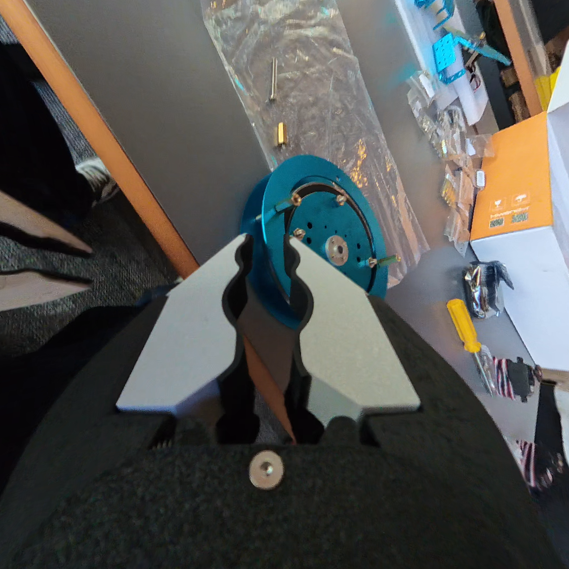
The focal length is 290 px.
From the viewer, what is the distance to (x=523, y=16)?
1080mm

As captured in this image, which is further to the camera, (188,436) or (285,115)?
(285,115)

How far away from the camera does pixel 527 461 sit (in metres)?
0.39

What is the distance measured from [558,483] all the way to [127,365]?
78.3cm

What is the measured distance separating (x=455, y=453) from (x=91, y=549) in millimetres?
62

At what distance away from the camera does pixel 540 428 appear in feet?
1.98

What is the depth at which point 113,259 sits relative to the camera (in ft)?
2.66

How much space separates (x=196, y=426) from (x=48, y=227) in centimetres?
13.3

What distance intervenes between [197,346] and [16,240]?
12.1cm

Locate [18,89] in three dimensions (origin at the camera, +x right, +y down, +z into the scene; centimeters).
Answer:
(-36.5, -26.8, 36.9)

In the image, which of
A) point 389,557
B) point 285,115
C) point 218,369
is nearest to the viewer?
point 389,557

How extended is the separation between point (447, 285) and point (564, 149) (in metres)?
0.46

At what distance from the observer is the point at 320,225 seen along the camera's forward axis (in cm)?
18.5

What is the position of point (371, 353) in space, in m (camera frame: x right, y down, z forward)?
(0.022, 0.017, 0.078)

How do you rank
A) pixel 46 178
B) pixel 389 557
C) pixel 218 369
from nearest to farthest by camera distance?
1. pixel 389 557
2. pixel 218 369
3. pixel 46 178

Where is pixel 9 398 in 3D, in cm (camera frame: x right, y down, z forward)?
(-23.8, 9.7, 24.7)

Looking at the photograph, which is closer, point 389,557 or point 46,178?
point 389,557

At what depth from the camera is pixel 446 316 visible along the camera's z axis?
0.35 m

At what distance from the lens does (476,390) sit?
373 millimetres

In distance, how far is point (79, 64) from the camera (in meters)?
0.13

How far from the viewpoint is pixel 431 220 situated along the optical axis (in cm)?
35.4

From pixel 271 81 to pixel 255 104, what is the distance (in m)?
0.03
